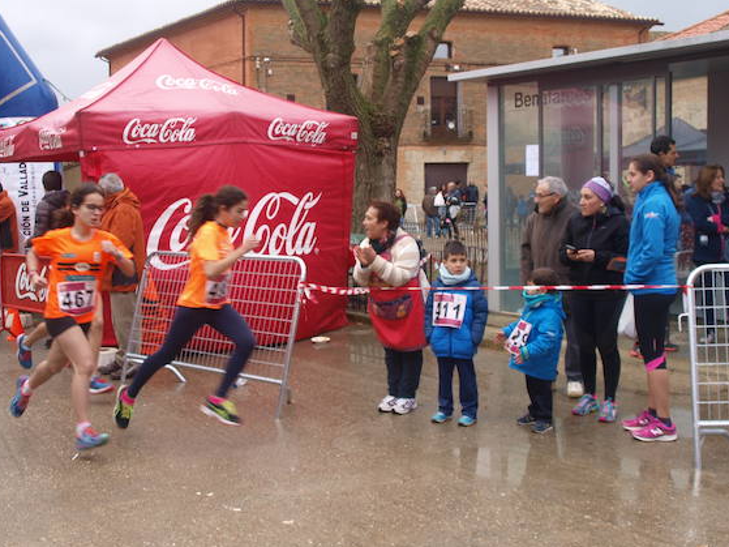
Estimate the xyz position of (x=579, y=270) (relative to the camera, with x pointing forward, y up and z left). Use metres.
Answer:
(6.77, 0.02, -1.53)

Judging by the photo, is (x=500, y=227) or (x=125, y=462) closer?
(x=125, y=462)

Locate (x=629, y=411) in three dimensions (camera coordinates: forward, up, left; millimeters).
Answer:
(6824, -995, -1906)

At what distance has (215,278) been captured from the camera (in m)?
6.09

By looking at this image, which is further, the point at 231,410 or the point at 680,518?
the point at 231,410

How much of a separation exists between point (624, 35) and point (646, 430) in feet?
150

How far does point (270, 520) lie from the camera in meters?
4.79

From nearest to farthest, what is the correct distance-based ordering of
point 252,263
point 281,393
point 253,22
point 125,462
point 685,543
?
point 685,543 < point 125,462 < point 281,393 < point 252,263 < point 253,22

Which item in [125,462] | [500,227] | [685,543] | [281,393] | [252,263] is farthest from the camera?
[500,227]

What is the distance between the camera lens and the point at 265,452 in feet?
19.7

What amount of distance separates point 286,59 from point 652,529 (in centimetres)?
3995

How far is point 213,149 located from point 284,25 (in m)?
34.5

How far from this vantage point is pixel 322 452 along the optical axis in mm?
5970

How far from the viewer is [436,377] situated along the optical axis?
323 inches

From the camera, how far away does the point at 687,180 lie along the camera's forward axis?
37.1 ft

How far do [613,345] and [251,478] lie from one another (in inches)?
106

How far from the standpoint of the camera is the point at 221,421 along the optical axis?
6.57 metres

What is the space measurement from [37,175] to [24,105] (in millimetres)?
915

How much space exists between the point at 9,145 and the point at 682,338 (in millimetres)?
7160

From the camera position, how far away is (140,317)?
317 inches

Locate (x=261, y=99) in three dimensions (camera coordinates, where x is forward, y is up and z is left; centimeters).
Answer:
(1047, 189, 112)

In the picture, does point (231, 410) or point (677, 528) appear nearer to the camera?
point (677, 528)

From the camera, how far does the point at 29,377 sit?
647 centimetres
